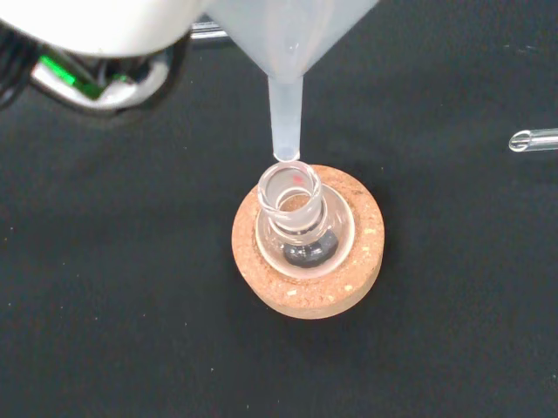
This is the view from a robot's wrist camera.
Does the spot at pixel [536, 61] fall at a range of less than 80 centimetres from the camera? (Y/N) Y.
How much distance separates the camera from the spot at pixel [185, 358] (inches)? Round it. 11 inches.
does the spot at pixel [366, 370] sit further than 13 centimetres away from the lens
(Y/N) Y.
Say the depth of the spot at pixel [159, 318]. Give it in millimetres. 295 millimetres.
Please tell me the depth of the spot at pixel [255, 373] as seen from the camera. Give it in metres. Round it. 0.28 metres.
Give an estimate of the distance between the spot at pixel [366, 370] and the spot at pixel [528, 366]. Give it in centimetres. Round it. 8 centimetres.
